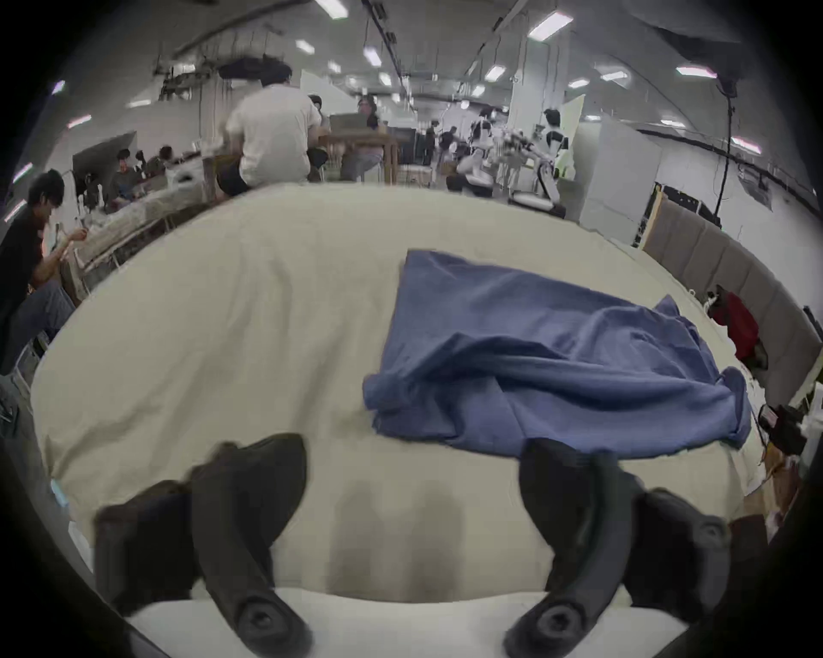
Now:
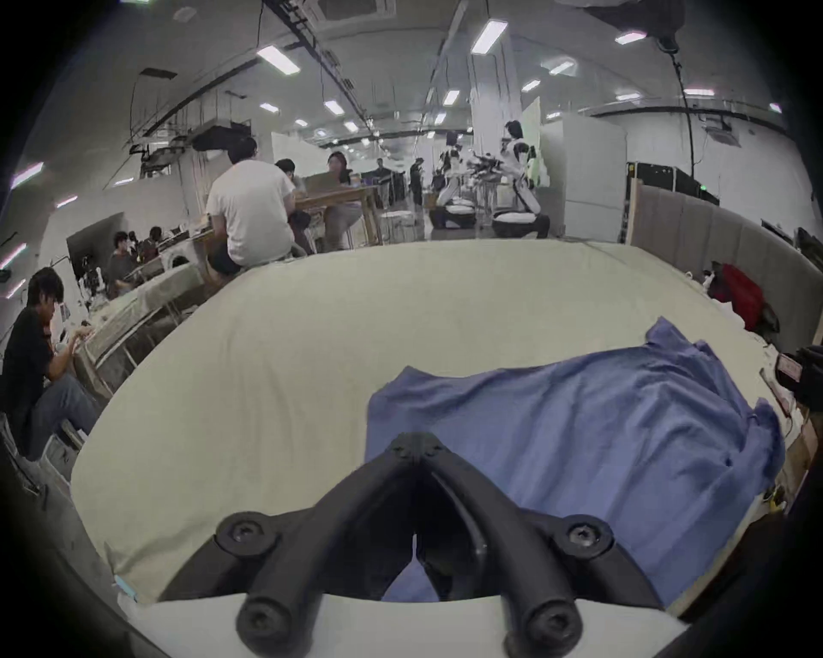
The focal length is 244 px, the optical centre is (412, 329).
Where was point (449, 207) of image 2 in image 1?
[468, 176]
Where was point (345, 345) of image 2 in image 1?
[362, 246]
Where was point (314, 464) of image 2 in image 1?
[315, 339]
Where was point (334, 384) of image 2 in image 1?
[347, 273]
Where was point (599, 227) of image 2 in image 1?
[612, 231]
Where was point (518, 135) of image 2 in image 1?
[555, 123]
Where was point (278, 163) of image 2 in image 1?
[307, 96]
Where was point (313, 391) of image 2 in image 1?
[323, 276]
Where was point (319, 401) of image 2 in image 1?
[329, 284]
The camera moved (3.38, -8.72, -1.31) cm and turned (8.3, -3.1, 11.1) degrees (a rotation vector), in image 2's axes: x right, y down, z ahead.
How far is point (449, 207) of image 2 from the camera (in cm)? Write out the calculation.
Match in image 1: (468, 176)
Lens distortion: too large to triangulate
Depth ~ 329.1 cm
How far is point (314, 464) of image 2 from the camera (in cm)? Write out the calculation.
Match in image 1: (315, 339)
Lens distortion: too large to triangulate
Depth ~ 21.7 cm
